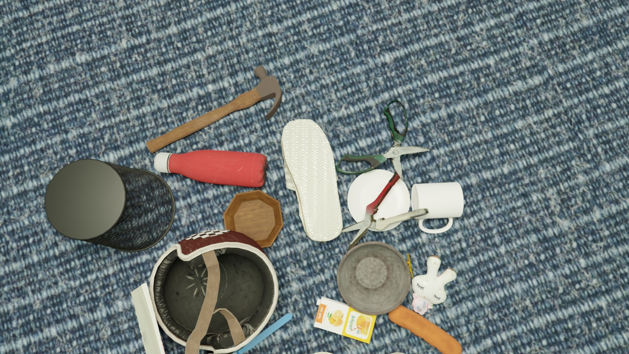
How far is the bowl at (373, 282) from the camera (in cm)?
92.3
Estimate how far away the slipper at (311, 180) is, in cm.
96.9
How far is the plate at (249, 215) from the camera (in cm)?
97.2
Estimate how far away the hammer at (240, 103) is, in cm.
101.0
